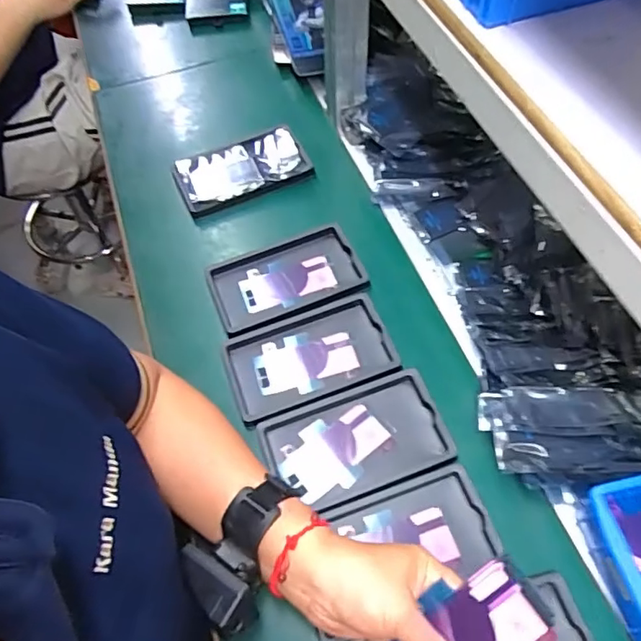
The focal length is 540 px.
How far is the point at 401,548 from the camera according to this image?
37.3 centimetres

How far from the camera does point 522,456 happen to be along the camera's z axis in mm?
441

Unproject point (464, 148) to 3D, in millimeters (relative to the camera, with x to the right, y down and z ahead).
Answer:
(171, -205, 646)

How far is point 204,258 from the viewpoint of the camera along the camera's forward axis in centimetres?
60.8

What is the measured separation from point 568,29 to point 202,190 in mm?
429

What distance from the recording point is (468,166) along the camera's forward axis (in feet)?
2.082

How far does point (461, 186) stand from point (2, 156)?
0.841 metres

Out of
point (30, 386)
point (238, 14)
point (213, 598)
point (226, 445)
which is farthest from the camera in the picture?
point (238, 14)

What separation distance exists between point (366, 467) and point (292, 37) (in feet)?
1.955

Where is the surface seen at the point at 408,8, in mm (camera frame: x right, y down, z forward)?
(82, -290, 505)

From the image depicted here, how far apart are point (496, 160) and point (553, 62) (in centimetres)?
19.7

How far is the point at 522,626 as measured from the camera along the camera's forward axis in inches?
13.14

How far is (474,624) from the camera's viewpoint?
34.8 centimetres

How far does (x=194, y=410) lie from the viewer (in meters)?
0.434

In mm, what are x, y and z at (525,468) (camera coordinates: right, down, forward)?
(162, 117, 432)

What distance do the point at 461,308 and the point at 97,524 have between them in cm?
40.9

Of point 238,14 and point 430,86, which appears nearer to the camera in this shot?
point 430,86

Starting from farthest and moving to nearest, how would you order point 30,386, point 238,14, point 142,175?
point 238,14 > point 142,175 > point 30,386

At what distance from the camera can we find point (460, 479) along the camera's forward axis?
18.22 inches

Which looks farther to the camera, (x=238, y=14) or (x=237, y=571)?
(x=238, y=14)

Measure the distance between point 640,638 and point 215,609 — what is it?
30.2cm

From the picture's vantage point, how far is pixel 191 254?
61.1 cm
